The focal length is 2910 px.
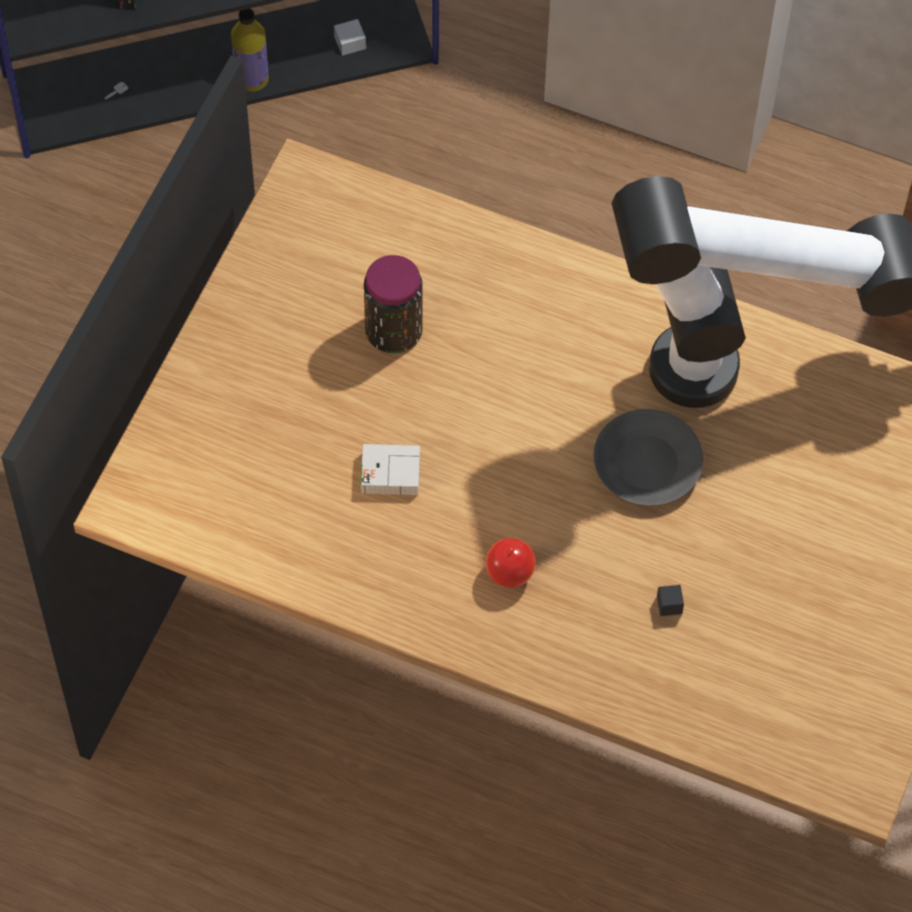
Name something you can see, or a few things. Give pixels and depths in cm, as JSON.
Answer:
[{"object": "jar", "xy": [393, 304], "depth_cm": 418.8}, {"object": "plate", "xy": [647, 457], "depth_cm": 422.3}]

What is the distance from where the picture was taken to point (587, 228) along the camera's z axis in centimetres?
550.5

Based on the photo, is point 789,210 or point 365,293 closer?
point 365,293

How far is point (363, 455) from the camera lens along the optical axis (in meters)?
4.194

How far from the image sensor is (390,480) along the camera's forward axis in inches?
164.36

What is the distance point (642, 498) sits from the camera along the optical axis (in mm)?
4176

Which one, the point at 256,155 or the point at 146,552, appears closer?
the point at 146,552

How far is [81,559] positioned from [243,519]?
1.446ft

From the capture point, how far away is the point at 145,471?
4.207m

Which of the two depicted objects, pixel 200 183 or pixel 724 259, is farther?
pixel 200 183

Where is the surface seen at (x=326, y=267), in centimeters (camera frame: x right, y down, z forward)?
(-19.6, -28.4, 438.0)

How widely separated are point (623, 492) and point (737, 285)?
1.349m

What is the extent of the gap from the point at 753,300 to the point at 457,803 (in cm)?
115.2

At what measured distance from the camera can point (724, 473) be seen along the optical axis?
4.215m

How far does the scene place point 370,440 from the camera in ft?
13.899

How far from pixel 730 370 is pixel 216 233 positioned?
868 mm

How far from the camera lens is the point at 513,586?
13.442 feet

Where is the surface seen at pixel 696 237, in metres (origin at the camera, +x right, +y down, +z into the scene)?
(0.325, -0.295, 3.929)
